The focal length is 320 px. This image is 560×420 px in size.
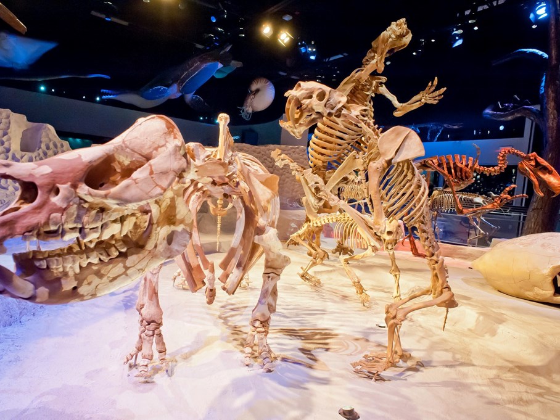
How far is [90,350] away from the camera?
269 cm

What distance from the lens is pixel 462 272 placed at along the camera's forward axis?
5985 mm

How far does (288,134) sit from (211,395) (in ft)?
21.7

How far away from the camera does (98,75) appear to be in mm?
4635

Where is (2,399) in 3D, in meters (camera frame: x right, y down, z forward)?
(-1.77, 1.21, 1.98)

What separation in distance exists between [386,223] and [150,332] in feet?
6.90

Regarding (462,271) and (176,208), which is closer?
(176,208)

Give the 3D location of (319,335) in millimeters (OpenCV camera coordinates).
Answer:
(425, 1358, 3496)

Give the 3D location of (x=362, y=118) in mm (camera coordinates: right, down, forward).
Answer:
(781, -870, 3081)

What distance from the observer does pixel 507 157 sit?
6470mm

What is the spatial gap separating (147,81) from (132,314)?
11.8 ft

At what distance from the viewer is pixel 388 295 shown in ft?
16.6

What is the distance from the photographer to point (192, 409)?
6.94 ft

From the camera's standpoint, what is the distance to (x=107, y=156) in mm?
1208

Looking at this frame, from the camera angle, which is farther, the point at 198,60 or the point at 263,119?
the point at 263,119

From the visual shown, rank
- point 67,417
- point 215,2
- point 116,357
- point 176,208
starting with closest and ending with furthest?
point 176,208
point 67,417
point 116,357
point 215,2

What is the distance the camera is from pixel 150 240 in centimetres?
141

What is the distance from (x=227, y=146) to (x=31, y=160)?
17.8 feet

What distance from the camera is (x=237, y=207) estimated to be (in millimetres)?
2610

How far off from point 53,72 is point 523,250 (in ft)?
22.6

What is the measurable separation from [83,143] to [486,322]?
5.82 metres

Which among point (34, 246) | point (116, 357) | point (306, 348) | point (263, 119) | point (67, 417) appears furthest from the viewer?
point (263, 119)

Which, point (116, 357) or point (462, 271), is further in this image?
point (462, 271)
